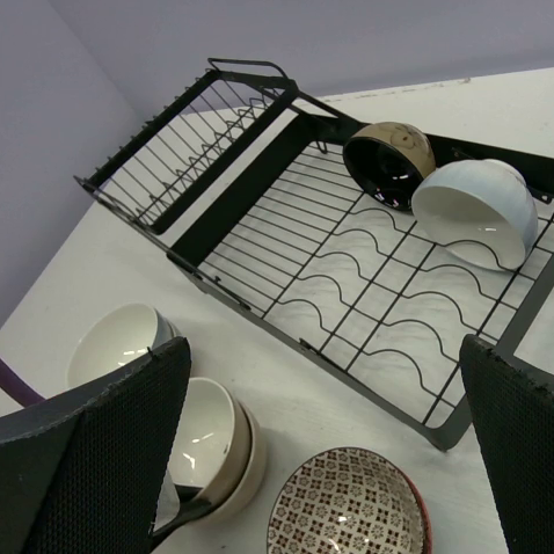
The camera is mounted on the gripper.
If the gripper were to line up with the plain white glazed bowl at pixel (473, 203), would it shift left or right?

right

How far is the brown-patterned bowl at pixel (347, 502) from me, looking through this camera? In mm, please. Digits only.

362

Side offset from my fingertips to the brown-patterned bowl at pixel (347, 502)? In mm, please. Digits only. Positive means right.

16

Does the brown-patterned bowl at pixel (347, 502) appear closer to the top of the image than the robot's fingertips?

no

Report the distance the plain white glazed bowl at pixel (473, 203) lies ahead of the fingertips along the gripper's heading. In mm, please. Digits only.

239

